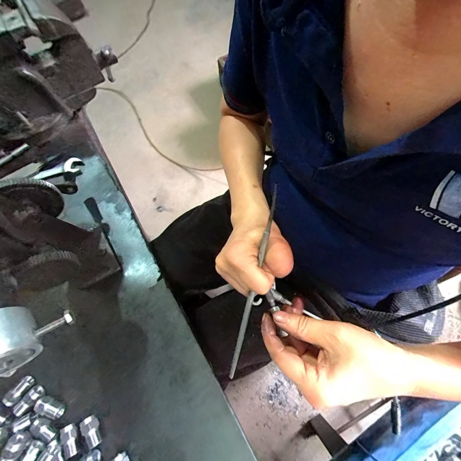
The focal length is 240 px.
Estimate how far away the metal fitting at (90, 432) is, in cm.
26.1
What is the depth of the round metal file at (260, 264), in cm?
25.4
